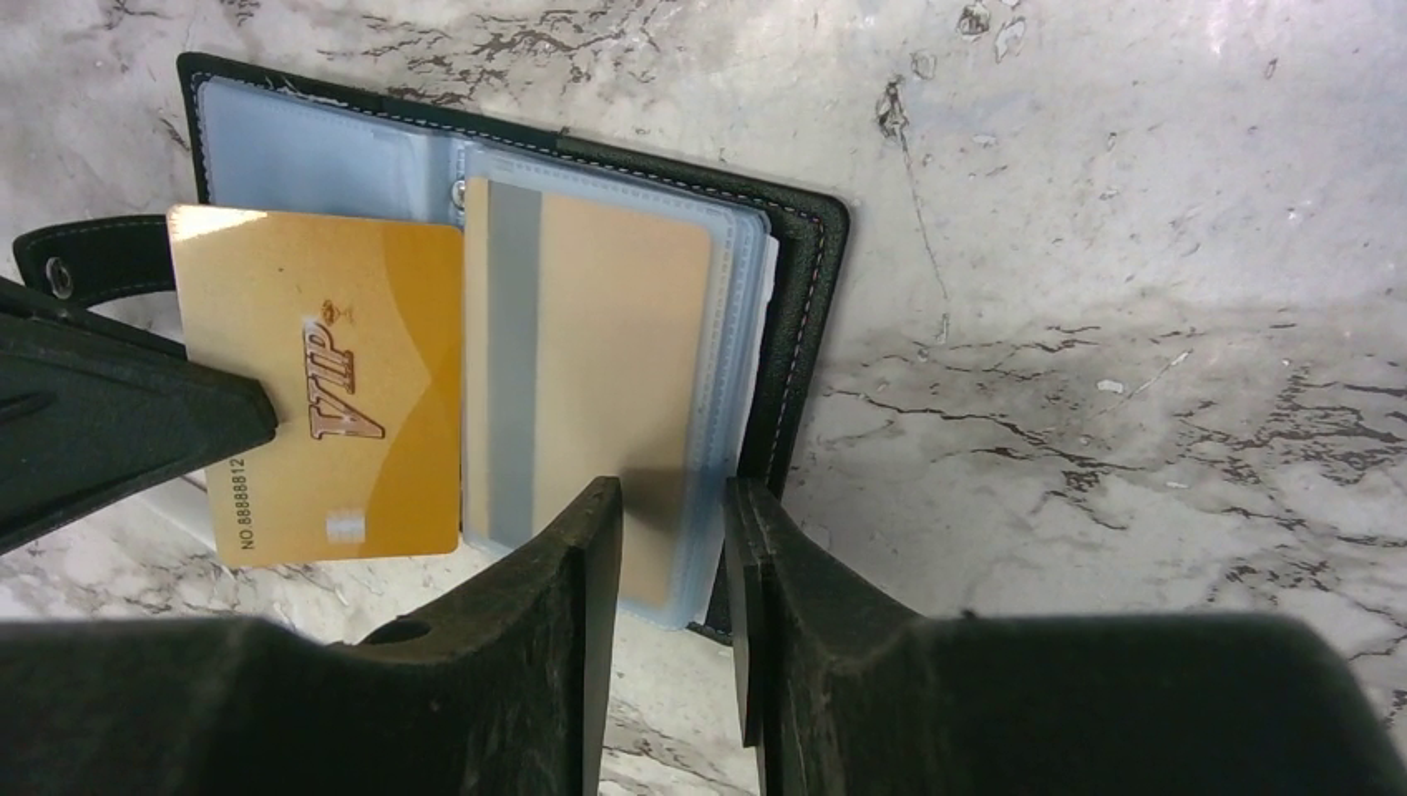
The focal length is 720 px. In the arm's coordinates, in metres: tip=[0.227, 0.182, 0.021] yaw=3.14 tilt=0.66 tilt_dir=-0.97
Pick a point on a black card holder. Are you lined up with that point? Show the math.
Black card holder: pixel (110, 252)
Spot straight below the gripper: (675, 491)
Offset right in the image ~ -0.132 m
Offset up in the image ~ 0.046 m
Image right, in the arm's axes = (cos(yaw), sin(yaw)) = (cos(3.14), sin(3.14)) = (-1.000, 0.002)
Image up, in the arm's axes = (-sin(yaw), cos(yaw)) = (-0.002, -1.000)
Move = offset right * image right + offset up * image up = -0.132 * (-1.000, 0.002) + 0.046 * (-0.002, -1.000) = (0.132, -0.046) m
Target = tip + move = (0.227, 0.182) + (0.132, -0.046) = (0.359, 0.136) m
Distance to move = sqrt(0.132**2 + (-0.046)**2) = 0.140 m
Lined up (within 0.02 m)? 0.140 >= 0.02, so no
